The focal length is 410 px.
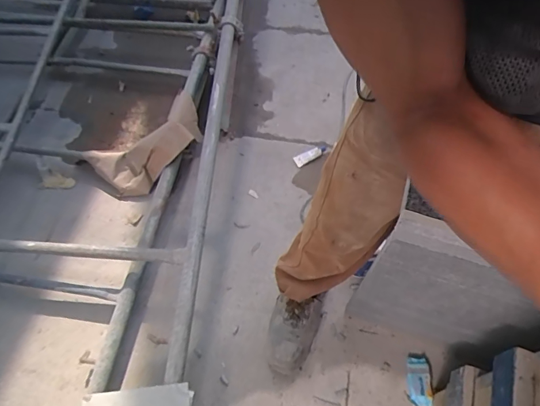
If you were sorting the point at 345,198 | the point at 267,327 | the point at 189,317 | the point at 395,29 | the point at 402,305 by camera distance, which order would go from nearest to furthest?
the point at 395,29 < the point at 345,198 < the point at 402,305 < the point at 189,317 < the point at 267,327

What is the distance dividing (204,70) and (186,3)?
39.4 cm

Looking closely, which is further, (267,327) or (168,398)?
(267,327)

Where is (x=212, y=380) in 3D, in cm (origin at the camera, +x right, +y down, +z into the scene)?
(-13.9, 43.0, 100.3)

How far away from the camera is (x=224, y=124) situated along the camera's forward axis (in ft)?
3.97

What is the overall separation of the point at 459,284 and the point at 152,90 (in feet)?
3.97

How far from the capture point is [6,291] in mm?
1090

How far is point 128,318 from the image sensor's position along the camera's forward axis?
1048 millimetres

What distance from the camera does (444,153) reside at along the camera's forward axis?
0.30 m

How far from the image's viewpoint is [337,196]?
662 millimetres

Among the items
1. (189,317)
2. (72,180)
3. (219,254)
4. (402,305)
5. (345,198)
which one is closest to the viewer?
(345,198)

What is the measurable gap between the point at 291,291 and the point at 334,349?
240 millimetres

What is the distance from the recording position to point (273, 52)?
5.018ft

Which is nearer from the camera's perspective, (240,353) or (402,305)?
(402,305)

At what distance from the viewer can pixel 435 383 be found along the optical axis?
0.99 meters

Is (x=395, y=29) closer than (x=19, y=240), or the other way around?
(x=395, y=29)

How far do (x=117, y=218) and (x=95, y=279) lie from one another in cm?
19.0

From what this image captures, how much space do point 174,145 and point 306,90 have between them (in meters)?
0.53

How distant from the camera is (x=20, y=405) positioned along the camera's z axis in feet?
3.18

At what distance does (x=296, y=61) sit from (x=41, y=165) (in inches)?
36.33

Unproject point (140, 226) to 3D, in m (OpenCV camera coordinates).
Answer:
(-0.380, 0.068, 1.206)

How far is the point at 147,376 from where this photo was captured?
0.99 metres

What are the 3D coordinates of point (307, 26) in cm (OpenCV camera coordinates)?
(14.5, -68.8, 160.9)
